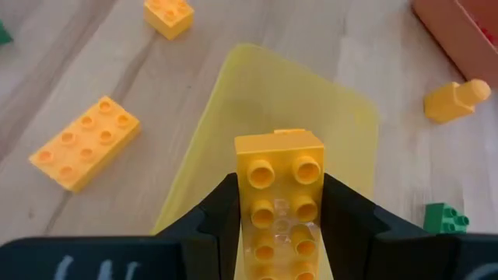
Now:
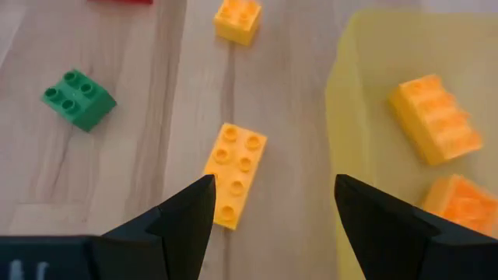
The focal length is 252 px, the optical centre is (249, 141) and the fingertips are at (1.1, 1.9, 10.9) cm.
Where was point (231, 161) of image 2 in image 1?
[92, 130]
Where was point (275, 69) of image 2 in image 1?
[185, 69]
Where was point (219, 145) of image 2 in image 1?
[88, 113]
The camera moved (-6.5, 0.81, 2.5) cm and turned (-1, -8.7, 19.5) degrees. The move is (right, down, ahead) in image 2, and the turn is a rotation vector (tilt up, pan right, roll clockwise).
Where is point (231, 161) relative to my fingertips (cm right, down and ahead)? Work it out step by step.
Same point in image 1: (92, 130)
Lens distortion: small
Corrected for the turn = (92, 130) rotated by (1, 8.7, -19.5) degrees = (144, 170)
Shift in x = 144 − 231 = -87 px
Pixels from centre = 144 − 249 = -105 px
Depth = (focal length × move right − pixels from centre × move ahead) ÷ shift = (252 × (-6.5) − (-105) × 2.5) ÷ (-87) = (-1638 − (-262.5)) ÷ (-87) = -1375.5 ÷ (-87) = 15.8 cm
Right of the camera = (x − centre x) × depth ÷ focal length = (231 − 249) × 15.8 ÷ 252 = -1.1 cm
Down from the camera = (y − centre y) × depth ÷ focal length = (161 − 141) × 15.8 ÷ 252 = 1.3 cm
Offset = (right, down, depth) − fingertips = (-1.1, 1.3, 15.8) − (1.1, 1.9, 10.9) = (-2.2, -0.6, 4.9) cm
Between the fingers? no
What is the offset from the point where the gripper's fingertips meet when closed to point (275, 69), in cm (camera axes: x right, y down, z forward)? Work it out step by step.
Same point in image 1: (185, 69)
Lens distortion: small
Corrected for the turn = (185, 69) rotated by (1, 8.7, -19.5) degrees = (203, 85)
Shift in x = 203 − 275 = -72 px
Pixels from centre = 203 − 249 = -46 px
Depth = (focal length × move right − pixels from centre × move ahead) ÷ shift = (252 × (-6.5) − (-46) × 2.5) ÷ (-72) = (-1638 − (-115)) ÷ (-72) = -1523 ÷ (-72) = 21.2 cm
Right of the camera = (x − centre x) × depth ÷ focal length = (275 − 249) × 21.2 ÷ 252 = 2.2 cm
Down from the camera = (y − centre y) × depth ÷ focal length = (69 − 141) × 21.2 ÷ 252 = -6.1 cm
Offset = (right, down, depth) − fingertips = (2.2, -6.1, 21.2) − (1.1, 1.9, 10.9) = (1.1, -8.0, 10.3) cm
Between the fingers? no
